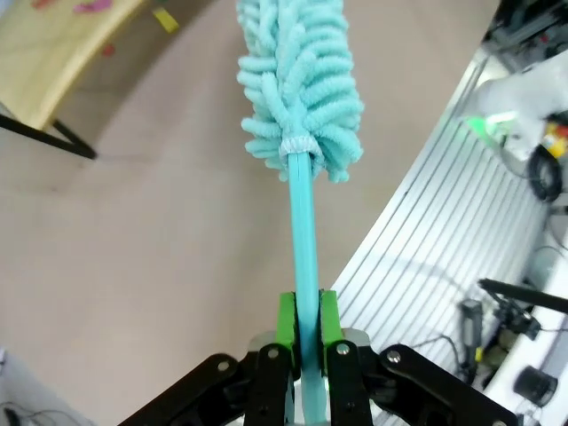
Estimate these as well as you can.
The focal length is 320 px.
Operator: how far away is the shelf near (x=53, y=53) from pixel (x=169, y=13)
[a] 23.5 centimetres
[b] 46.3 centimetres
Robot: a
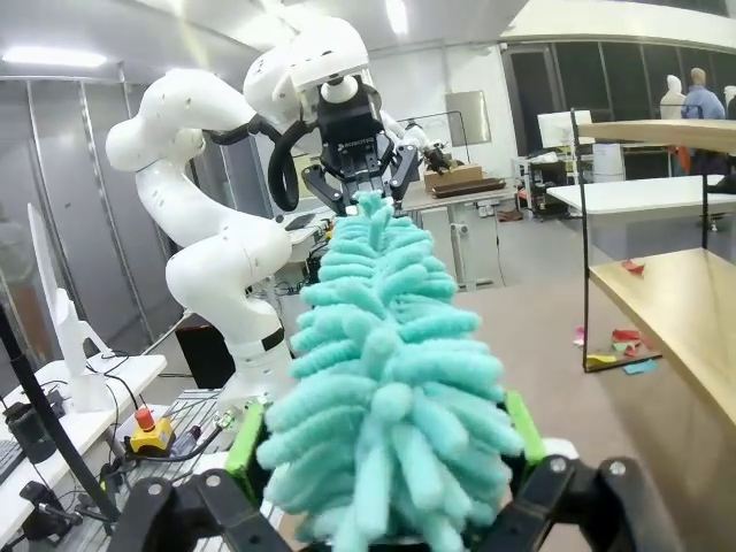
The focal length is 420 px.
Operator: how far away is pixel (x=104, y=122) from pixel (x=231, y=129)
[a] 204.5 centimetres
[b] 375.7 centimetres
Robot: b
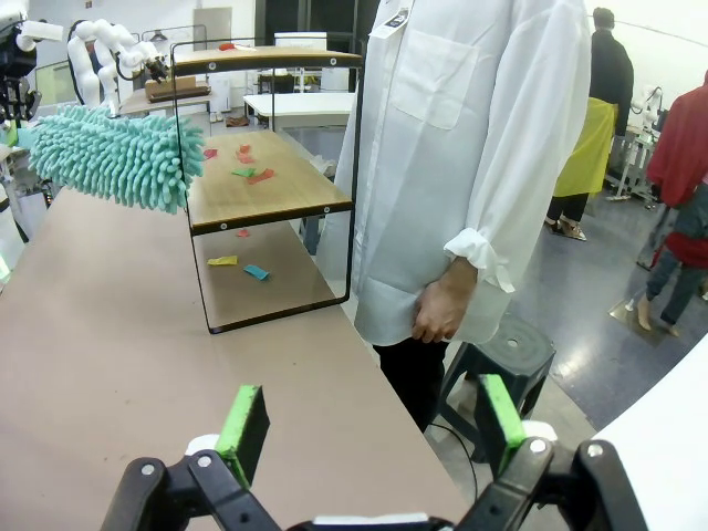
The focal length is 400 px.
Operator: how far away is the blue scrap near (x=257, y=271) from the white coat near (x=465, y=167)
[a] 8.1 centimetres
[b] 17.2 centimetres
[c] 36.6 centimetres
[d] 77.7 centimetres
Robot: c
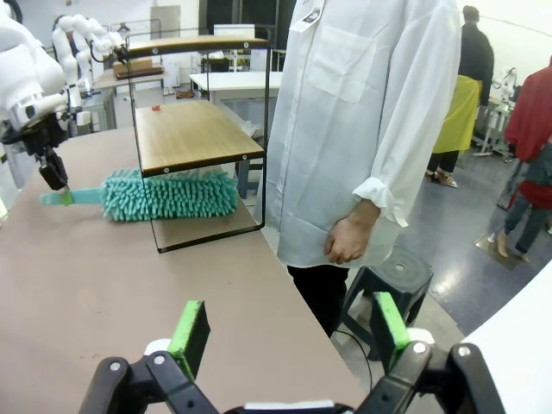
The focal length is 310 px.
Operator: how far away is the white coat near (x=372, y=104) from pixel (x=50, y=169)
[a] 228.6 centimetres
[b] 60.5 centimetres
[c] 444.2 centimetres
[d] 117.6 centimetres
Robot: b
